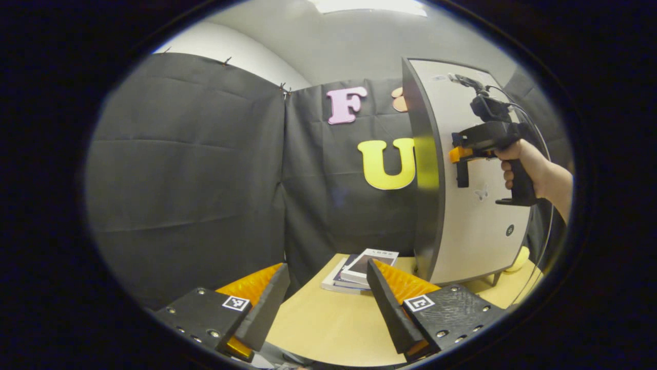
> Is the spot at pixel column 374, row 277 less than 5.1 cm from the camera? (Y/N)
N
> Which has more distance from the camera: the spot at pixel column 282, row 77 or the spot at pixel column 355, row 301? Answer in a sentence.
Looking at the spot at pixel column 355, row 301 and the spot at pixel column 282, row 77, the one further back is the spot at pixel column 282, row 77.
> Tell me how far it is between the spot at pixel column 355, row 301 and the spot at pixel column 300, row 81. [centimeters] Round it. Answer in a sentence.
The spot at pixel column 300, row 81 lies at a distance from the spot at pixel column 355, row 301 of about 303 cm.
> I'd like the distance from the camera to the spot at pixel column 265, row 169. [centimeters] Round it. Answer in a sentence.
Relative to the camera, the spot at pixel column 265, row 169 sits at a depth of 95 cm.
